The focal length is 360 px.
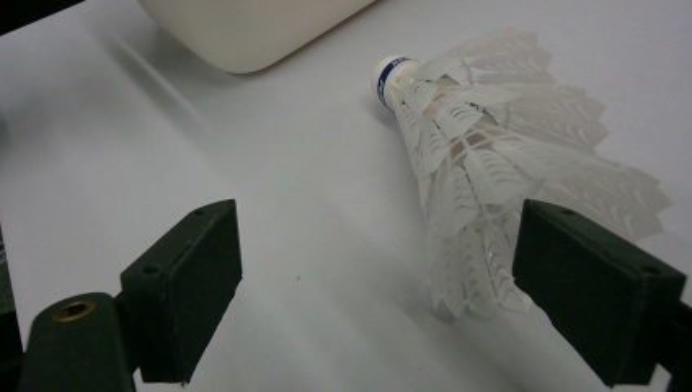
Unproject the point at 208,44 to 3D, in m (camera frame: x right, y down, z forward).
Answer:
(-0.081, -0.089, 0.209)

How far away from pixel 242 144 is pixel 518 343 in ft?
0.510

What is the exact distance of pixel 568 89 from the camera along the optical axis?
16.7cm

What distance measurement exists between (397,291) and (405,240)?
2.1 cm

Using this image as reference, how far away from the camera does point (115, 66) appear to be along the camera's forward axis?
0.270 meters

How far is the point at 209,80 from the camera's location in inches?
9.22

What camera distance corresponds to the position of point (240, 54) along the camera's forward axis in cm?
21.1

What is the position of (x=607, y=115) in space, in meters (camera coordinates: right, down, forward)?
(0.119, -0.037, 0.160)

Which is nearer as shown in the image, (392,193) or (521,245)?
(521,245)

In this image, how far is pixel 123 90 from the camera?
9.73 inches

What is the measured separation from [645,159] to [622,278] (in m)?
0.111

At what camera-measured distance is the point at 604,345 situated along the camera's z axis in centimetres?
6.9

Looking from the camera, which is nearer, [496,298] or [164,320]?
[164,320]

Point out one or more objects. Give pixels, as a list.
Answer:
- skirt (498, 154)

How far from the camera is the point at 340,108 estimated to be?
19.5cm

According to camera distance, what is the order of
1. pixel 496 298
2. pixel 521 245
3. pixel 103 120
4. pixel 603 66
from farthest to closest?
pixel 103 120 → pixel 603 66 → pixel 496 298 → pixel 521 245

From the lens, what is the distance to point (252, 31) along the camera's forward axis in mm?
202

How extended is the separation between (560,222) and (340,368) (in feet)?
0.266
